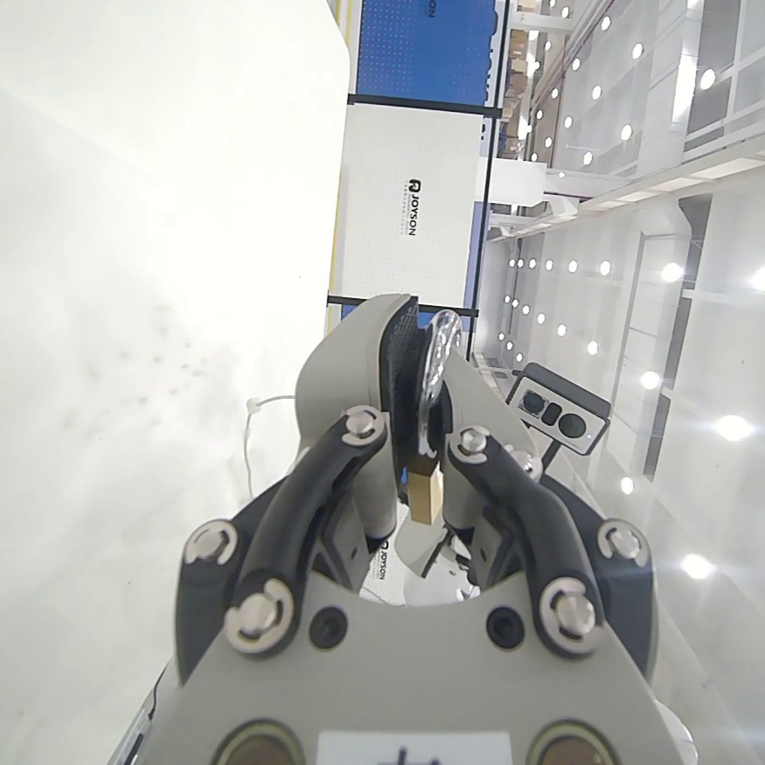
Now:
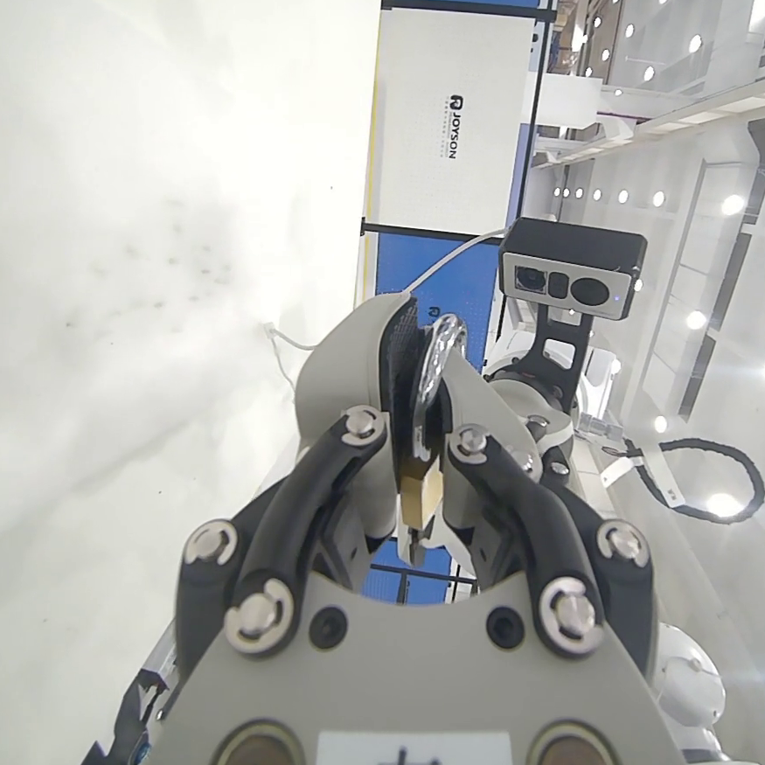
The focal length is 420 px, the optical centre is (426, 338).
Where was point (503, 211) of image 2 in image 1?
[461, 281]
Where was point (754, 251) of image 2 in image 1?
[695, 314]
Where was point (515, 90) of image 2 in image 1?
[468, 173]
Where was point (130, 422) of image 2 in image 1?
[109, 514]
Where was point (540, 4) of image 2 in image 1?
[487, 101]
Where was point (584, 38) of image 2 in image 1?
[528, 127]
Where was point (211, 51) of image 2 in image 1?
[201, 179]
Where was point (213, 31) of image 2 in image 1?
[204, 163]
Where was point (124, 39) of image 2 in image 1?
[131, 180]
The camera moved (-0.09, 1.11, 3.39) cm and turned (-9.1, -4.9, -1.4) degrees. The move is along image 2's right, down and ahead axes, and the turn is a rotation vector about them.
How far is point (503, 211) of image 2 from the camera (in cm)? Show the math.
Same point in image 1: (461, 281)
Lens distortion: small
With the camera's turn undone = (461, 281) rotated by (9.1, 4.9, 1.4) degrees = (502, 211)
Disparity in x = 502 - 503 = -1 px, too small to triangulate
Estimated depth: about 298.8 cm
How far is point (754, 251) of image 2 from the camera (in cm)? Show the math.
Same point in image 1: (695, 314)
Lens distortion: too large to triangulate
Estimated depth: about 685.0 cm
